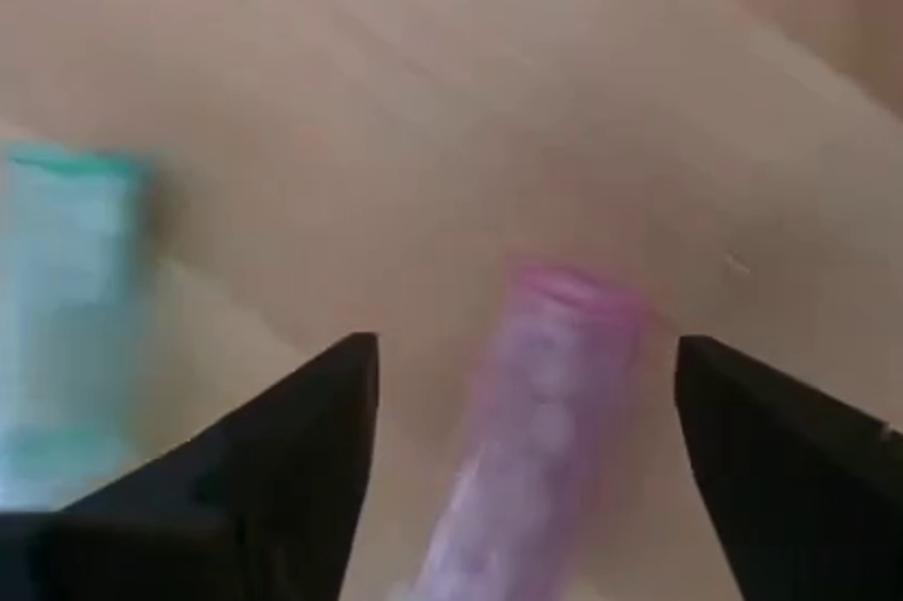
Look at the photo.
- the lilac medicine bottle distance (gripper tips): 1.4 centimetres
